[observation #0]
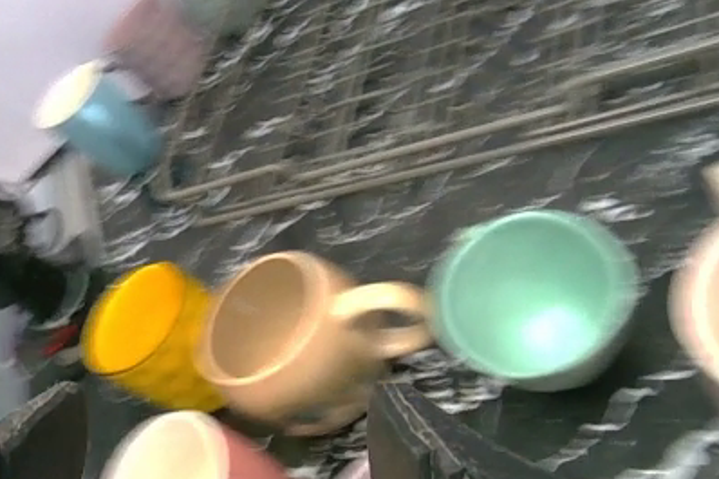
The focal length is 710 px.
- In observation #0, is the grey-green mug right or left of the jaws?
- right
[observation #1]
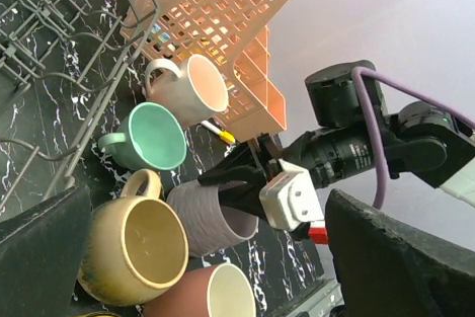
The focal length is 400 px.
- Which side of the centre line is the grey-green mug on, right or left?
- left
